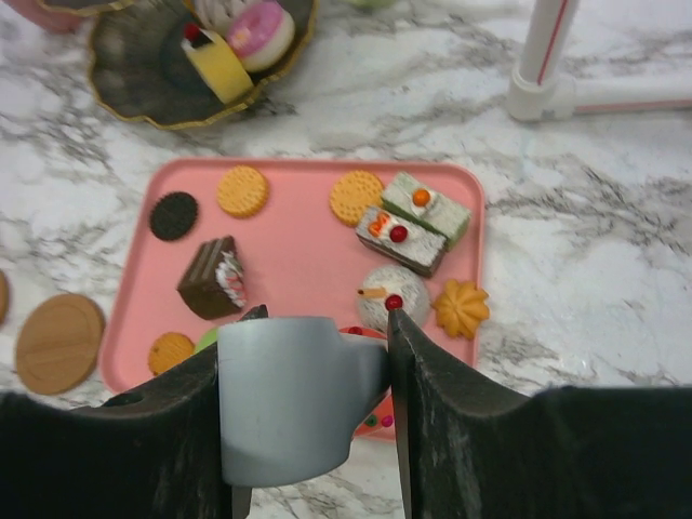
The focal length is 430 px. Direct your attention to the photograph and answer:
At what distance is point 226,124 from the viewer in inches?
16.57

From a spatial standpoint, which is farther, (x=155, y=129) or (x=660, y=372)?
(x=155, y=129)

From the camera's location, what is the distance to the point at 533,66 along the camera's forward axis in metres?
0.302

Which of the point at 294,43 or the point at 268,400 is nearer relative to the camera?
the point at 268,400

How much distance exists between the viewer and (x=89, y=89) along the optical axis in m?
0.471

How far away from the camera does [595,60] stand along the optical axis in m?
0.367

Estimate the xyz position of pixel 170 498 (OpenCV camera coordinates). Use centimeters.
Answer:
(-2.8, 3.6, 6.4)

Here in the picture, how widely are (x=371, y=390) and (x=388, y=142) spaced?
1.009 feet

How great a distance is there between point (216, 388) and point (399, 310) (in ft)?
0.227

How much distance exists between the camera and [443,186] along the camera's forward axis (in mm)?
354

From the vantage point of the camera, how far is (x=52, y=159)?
1.478 feet

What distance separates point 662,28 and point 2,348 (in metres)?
0.661

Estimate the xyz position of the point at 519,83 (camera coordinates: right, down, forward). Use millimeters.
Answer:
(130, -137, 322)

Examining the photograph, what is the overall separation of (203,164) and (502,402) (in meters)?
0.388

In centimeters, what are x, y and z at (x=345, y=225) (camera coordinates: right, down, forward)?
(-0.3, -3.2, 36.1)

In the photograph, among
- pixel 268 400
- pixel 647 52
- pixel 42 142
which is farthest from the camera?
pixel 42 142

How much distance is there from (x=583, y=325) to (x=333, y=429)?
0.281 meters

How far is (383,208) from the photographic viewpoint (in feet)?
1.121

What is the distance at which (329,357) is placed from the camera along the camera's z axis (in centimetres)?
9.1

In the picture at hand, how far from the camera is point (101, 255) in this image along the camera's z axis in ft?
1.322

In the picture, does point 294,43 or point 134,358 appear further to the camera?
point 294,43

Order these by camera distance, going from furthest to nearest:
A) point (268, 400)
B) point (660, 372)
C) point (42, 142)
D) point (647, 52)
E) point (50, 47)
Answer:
point (50, 47), point (42, 142), point (647, 52), point (660, 372), point (268, 400)

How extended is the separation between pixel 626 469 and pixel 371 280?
0.916 ft
